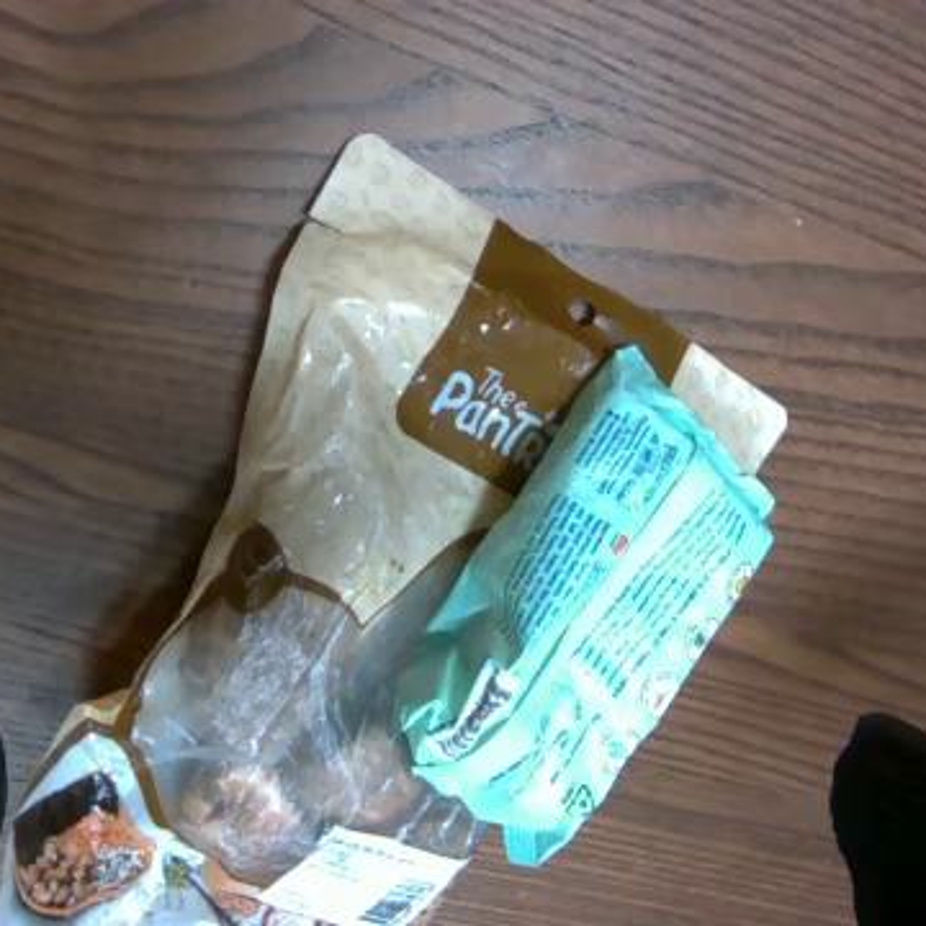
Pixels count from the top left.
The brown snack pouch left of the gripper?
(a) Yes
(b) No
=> b
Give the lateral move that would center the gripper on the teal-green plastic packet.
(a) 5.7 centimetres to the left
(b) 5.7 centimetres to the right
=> b
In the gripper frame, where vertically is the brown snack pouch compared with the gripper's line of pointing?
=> 0.8 centimetres up
